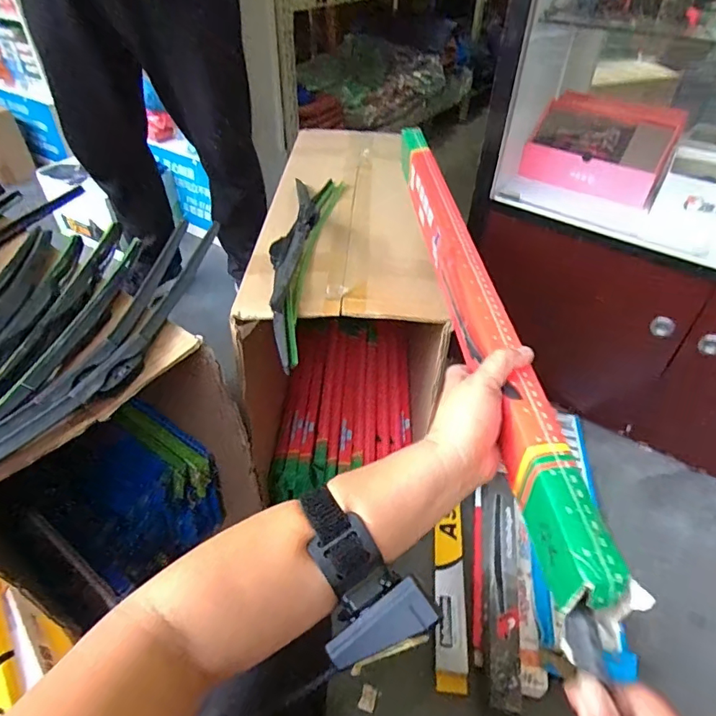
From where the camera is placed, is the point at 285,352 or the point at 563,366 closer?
the point at 285,352

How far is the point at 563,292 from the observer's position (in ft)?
3.460

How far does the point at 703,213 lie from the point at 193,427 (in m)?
0.973

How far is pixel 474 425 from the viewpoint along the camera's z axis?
33.7 centimetres

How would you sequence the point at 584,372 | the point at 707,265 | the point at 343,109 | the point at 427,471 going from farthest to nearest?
the point at 343,109 > the point at 584,372 > the point at 707,265 > the point at 427,471

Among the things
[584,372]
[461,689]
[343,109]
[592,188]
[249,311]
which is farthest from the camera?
[343,109]

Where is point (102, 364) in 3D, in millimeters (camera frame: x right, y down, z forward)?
(-274, 7, 526)

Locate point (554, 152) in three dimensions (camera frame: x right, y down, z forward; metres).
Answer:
(0.391, -0.409, 0.980)

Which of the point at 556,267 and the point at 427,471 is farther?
the point at 556,267

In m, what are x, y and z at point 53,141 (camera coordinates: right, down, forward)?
(-1.259, -0.894, 2.034)

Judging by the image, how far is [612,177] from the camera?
0.966 meters

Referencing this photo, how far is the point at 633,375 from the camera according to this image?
3.393ft

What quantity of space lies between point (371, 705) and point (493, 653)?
20.4cm

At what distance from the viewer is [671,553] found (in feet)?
3.054

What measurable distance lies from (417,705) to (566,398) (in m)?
0.717

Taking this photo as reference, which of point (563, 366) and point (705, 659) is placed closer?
point (705, 659)

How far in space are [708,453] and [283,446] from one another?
2.923ft

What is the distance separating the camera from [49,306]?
600 mm

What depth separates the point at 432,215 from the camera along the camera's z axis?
0.562 metres

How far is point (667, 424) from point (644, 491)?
0.496 ft

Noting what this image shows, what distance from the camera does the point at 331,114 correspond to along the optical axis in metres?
1.839

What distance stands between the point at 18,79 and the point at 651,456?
2.571m

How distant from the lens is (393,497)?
1.027 ft
